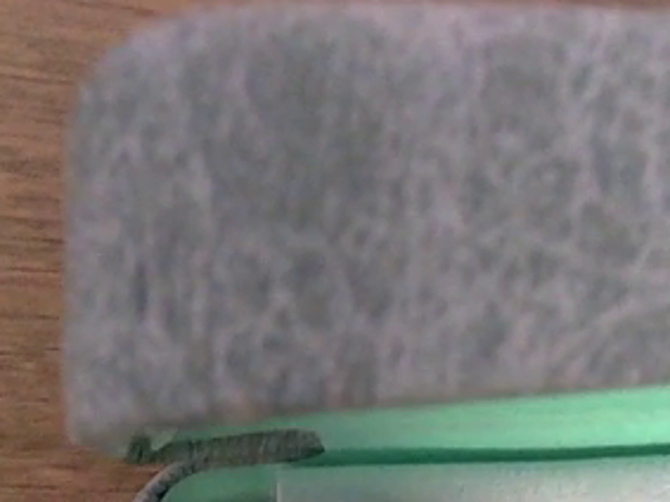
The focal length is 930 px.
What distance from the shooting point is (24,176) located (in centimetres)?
12.2

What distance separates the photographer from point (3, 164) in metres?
0.12

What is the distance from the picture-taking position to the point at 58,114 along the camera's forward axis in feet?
0.41

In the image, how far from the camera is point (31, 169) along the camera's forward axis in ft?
0.40

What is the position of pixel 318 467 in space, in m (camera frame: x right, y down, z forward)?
(-0.002, 0.026, 0.108)

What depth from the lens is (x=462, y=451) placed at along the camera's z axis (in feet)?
0.37

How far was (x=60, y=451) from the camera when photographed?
11.1 cm

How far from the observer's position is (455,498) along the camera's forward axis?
0.354 feet

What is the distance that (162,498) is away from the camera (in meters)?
0.10

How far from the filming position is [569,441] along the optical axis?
112 mm
